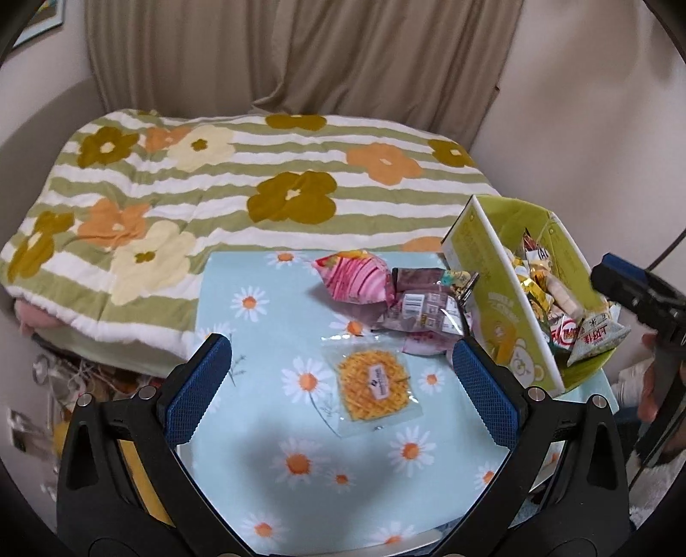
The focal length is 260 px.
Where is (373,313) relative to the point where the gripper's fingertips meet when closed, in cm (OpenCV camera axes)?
(4.2, 3.6, 22.9)

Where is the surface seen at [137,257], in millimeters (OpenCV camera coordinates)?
(-497, -12, 496)

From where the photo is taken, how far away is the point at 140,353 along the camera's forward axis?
47.2 centimetres

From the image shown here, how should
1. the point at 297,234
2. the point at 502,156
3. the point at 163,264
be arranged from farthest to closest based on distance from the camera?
the point at 502,156, the point at 297,234, the point at 163,264

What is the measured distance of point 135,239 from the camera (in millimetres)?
543

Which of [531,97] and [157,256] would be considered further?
[531,97]

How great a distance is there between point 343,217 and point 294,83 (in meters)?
0.847

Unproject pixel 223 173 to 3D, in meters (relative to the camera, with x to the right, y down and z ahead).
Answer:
(-0.394, -0.293, 0.773)

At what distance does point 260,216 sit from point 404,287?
48.2 cm

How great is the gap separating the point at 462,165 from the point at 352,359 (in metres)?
1.056

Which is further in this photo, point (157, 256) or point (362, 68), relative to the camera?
point (362, 68)

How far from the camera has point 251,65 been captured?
95.5 cm

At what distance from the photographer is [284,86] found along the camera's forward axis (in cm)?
103.7

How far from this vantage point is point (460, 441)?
10.21 inches

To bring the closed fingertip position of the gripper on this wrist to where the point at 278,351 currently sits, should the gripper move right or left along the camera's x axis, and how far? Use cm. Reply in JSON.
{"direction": "left", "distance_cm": 8.0}

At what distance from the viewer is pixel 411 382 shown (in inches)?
12.03

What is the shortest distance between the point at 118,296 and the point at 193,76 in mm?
1158

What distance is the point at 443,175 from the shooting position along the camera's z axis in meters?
0.961

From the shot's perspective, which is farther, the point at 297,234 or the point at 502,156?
the point at 502,156

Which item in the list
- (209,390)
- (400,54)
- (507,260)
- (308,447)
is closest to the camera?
(209,390)

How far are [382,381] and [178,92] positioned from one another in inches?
60.95

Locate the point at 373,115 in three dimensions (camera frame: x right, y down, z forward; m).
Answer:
(0.160, -0.788, 1.259)

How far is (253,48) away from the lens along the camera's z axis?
0.884 m

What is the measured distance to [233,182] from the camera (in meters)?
0.749

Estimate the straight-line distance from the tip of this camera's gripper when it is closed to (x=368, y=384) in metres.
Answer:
0.177

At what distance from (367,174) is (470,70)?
915mm

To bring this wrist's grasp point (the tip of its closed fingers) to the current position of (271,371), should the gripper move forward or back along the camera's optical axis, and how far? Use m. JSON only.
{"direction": "forward", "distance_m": 0.158}
